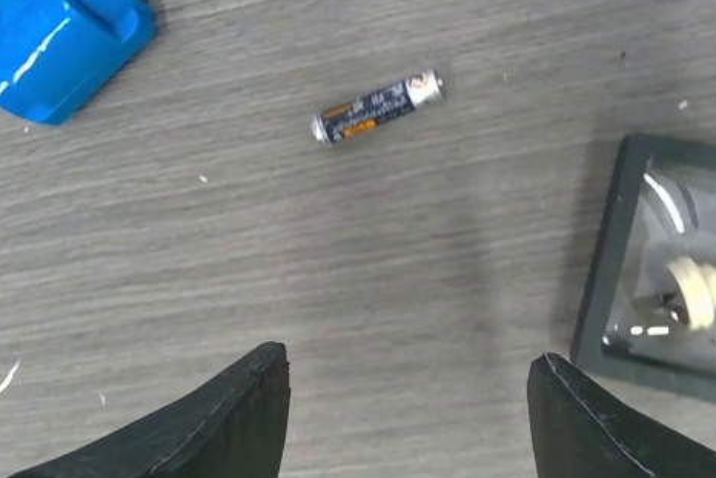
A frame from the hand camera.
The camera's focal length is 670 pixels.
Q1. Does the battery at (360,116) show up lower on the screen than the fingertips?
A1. no

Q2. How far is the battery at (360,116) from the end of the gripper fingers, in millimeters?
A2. 90 mm

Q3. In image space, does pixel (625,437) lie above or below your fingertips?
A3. below

